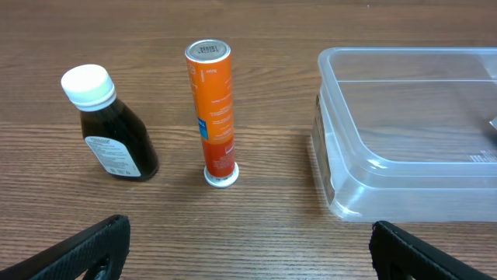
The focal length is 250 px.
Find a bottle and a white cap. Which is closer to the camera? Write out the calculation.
Bottle: at (116, 138), depth ≈ 20.0 cm
White cap: at (87, 82), depth ≈ 16.8 cm
Comparison: 16.8 < 20.0
Closer: white cap
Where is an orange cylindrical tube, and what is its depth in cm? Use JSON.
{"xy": [207, 53], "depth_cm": 14.9}
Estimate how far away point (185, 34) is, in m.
0.440
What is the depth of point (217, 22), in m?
0.474
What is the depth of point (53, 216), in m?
0.222
